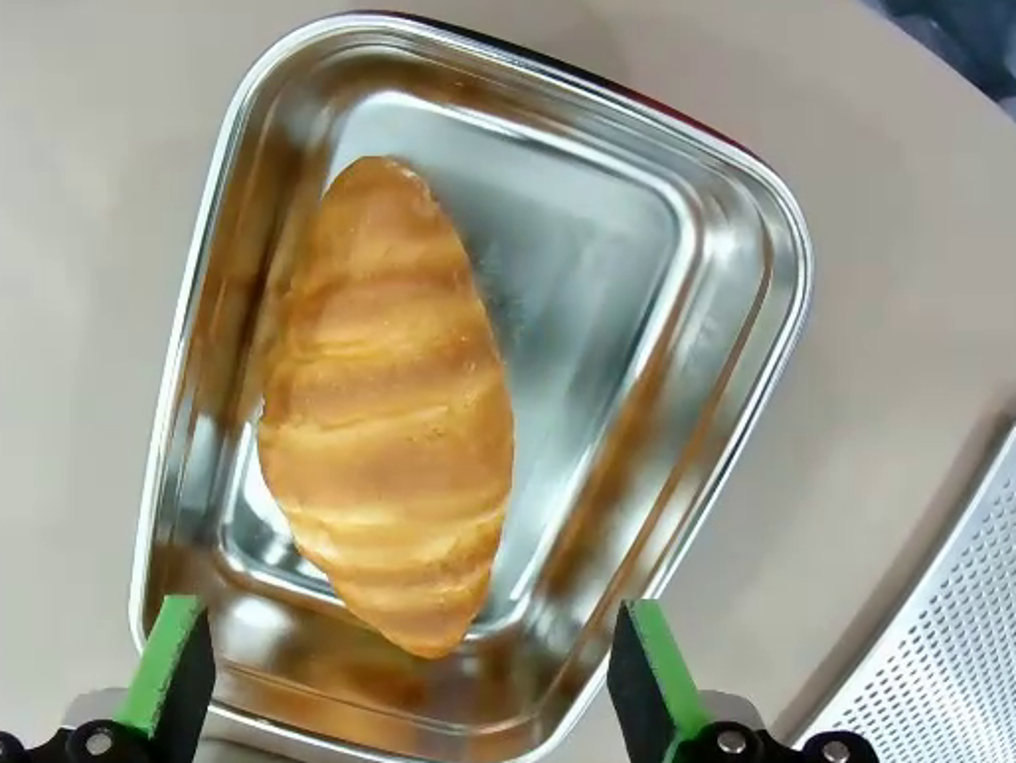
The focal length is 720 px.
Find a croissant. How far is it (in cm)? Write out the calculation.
Position in the image: (384, 483)
Edge pixels: (261, 408), (510, 408)
Apparent size = 510 − 261 = 249 px
Physical size ≈ 6.3 cm
Distance = focal length × physical size / apparent size = 720 × 6.3 / 249 = 18.2 cm
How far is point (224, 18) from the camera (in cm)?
16.9
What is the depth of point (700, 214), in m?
0.18
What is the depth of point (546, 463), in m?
0.21
